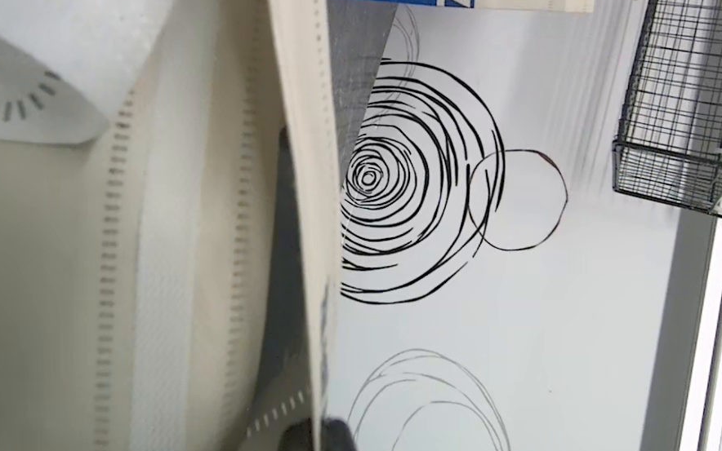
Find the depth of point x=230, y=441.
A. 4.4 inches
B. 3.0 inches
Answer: A
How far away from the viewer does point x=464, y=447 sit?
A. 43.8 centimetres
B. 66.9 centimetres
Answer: B
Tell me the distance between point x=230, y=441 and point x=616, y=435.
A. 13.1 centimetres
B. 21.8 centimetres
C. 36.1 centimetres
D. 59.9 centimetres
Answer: D
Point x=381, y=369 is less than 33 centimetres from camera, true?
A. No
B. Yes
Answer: A
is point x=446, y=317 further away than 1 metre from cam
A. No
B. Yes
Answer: A
